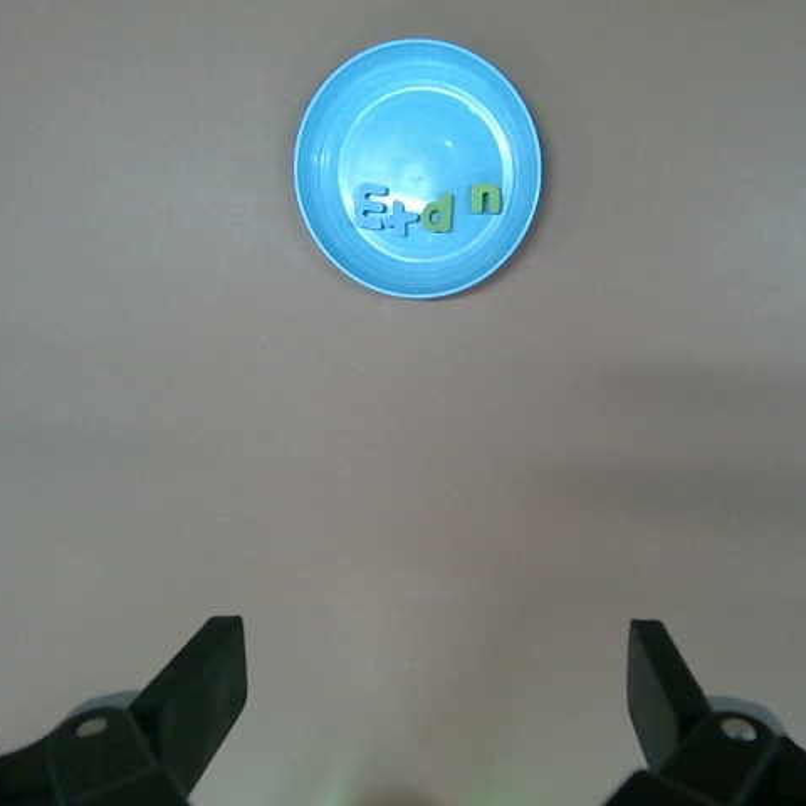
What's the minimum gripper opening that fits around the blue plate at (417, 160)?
197 millimetres
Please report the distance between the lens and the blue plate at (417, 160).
Around 539 millimetres.
